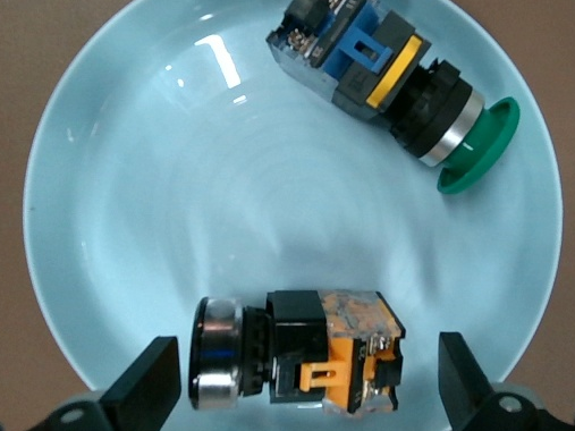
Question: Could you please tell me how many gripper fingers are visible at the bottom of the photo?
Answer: There are two gripper fingers visible.

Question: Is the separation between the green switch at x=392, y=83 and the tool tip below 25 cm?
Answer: yes

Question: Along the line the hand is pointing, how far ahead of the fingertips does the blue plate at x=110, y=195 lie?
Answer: 0.6 cm in the pointing direction.

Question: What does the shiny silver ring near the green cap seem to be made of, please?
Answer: It seems to be made of metal.

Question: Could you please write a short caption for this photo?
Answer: Push-button switches on a light blue plate

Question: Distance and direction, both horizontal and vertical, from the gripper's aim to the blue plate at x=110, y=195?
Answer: 7.6 cm left and 5.5 cm up should do it.

